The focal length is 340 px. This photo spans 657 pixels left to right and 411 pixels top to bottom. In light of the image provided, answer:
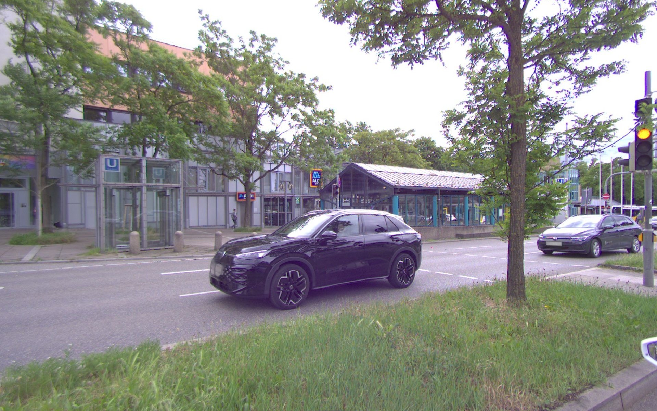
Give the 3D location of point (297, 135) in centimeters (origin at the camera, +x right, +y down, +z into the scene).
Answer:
(-263, -557, 2679)

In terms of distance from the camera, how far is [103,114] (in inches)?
1163

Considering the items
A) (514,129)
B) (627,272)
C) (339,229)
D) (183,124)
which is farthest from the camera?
(183,124)

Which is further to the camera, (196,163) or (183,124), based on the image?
(196,163)

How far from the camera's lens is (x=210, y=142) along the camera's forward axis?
23170mm

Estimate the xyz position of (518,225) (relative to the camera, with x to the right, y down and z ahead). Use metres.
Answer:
(2.42, 0.22, 4.35)

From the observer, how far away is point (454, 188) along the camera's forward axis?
77.6ft

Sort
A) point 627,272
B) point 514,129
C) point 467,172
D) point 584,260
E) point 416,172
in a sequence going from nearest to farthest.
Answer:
point 514,129 < point 467,172 < point 627,272 < point 584,260 < point 416,172

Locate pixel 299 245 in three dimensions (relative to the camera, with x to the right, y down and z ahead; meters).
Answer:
(-0.51, 0.58, 5.43)

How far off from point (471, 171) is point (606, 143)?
1.50 m

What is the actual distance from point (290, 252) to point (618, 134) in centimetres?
445

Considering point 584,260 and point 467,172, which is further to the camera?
point 584,260

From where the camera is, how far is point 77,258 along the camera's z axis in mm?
11081

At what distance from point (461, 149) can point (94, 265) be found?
10.6 meters

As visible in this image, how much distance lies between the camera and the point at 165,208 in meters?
14.2

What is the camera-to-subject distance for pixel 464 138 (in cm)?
467

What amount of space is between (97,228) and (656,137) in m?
16.7

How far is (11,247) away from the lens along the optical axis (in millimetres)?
12804

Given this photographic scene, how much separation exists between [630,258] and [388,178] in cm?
1171

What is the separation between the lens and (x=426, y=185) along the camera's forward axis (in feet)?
66.6

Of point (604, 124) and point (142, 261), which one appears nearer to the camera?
point (604, 124)

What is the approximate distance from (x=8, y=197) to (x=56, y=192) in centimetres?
344

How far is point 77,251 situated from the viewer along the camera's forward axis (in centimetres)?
1187
